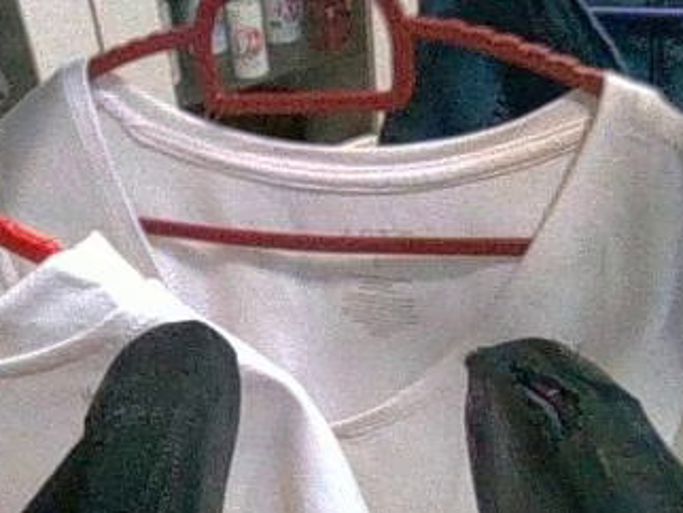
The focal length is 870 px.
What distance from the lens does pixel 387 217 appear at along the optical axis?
1.059ft

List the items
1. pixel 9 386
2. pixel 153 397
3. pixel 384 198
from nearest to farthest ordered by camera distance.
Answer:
pixel 153 397, pixel 9 386, pixel 384 198

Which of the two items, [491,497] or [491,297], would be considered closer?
[491,497]

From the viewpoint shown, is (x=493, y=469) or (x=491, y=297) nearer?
(x=493, y=469)

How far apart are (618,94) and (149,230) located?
180 mm

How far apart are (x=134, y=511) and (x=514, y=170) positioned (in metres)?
0.259

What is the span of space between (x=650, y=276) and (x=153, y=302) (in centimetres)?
17.5

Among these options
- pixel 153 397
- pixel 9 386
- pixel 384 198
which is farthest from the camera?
pixel 384 198

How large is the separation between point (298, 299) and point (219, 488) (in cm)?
26.3

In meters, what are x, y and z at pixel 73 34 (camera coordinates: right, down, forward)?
(-0.237, -0.195, 0.764)

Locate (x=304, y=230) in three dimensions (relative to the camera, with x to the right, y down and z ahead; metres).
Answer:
(-0.014, -0.010, 0.333)

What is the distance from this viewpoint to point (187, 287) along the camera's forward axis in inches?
13.91

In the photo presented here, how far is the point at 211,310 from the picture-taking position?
1.160 feet

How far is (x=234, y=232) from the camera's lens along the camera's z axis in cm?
34.0

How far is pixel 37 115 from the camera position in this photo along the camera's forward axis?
1.098 ft

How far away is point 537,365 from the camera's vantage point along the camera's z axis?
0.088 m

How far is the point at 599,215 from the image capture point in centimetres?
29.6

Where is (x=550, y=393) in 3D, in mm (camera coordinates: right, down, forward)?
(20, 13, 83)

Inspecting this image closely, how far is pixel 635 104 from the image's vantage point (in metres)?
0.282

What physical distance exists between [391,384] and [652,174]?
128mm

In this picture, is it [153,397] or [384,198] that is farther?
[384,198]

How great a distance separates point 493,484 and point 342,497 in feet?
0.421

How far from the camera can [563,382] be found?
0.084 m
